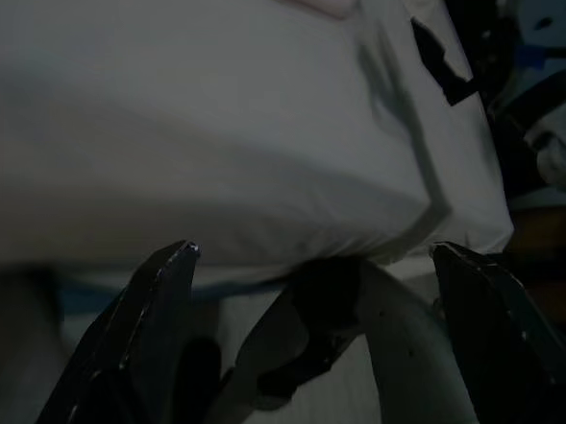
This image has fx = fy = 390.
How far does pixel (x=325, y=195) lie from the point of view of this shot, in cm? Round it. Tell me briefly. Estimated at 20 centimeters.
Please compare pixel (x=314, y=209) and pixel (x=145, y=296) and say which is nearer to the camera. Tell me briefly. Pixel (x=145, y=296) is in front.
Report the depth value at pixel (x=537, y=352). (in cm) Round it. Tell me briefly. Close to 7 centimeters.
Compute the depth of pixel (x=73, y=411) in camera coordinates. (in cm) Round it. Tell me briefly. 6 centimeters, roughly.
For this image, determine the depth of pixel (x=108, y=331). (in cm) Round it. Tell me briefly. 7 centimeters or so.
